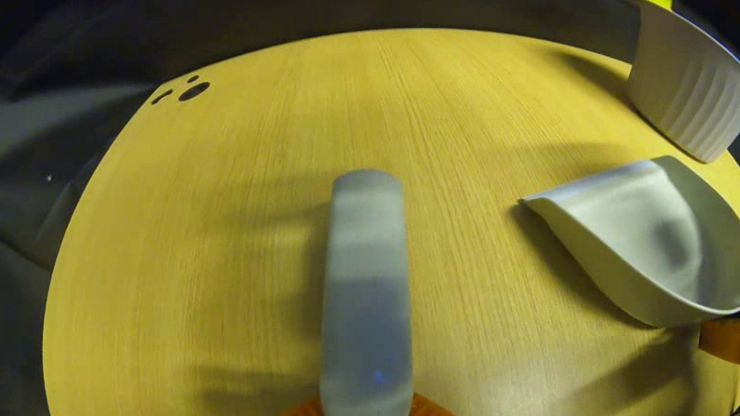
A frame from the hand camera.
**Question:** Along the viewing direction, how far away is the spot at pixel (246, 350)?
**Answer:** Approx. 152 mm.

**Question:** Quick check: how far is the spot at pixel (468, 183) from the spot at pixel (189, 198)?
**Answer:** Approx. 237 mm.

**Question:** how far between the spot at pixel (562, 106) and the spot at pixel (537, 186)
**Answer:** Approx. 160 mm.

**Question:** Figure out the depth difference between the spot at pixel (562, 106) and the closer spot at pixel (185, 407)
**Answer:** Approx. 144 mm.

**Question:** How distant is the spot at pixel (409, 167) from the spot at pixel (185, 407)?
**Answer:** Approx. 259 mm.

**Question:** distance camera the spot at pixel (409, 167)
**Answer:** Approx. 229 mm.

